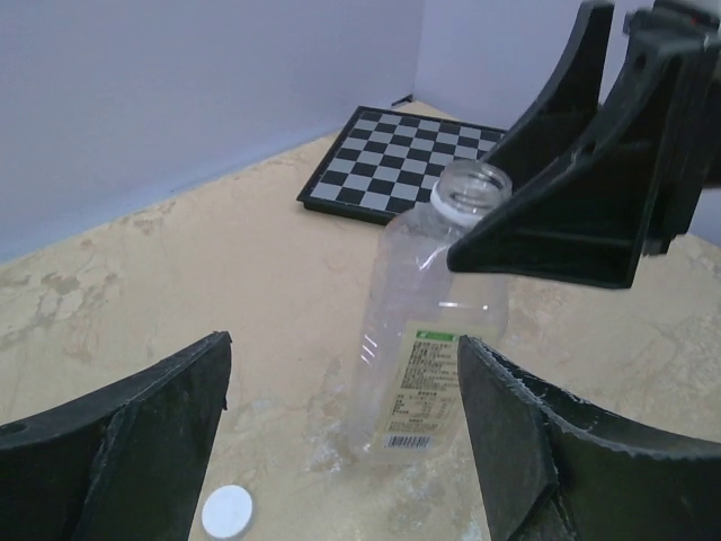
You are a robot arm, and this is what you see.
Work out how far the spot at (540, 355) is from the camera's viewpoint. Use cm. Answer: 47.0 cm
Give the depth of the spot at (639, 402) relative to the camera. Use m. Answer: 0.436 m
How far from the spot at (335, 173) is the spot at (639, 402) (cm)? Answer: 47.9 cm
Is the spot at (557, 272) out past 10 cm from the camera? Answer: yes
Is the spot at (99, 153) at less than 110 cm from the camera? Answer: yes
